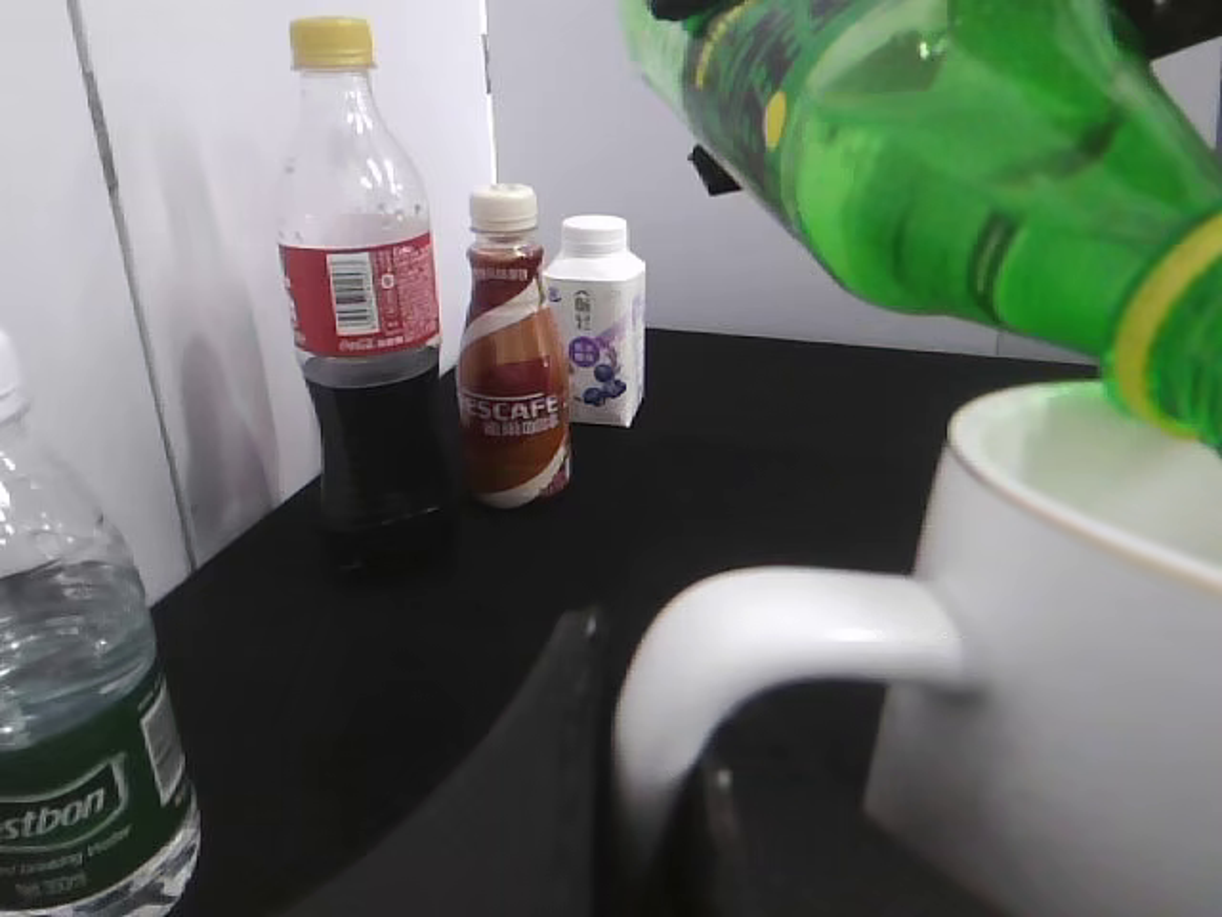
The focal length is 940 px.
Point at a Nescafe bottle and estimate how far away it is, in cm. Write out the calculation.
Position in the image: (510, 363)
Opposite edges: (507, 186), (515, 506)
Size in the image = √((515 − 507)² + (506 − 186)²) = 320 px
Real size ≈ 14.7 cm
Distance from the camera = focal length × real size ÷ size in the image = 940 × 14.7 ÷ 320 = 43.2 cm
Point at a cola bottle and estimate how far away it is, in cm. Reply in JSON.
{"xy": [363, 325], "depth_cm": 35.5}
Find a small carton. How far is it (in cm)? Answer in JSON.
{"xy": [594, 316], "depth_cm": 51.4}
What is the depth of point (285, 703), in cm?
31.9
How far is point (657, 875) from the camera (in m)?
0.08
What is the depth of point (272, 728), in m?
0.31
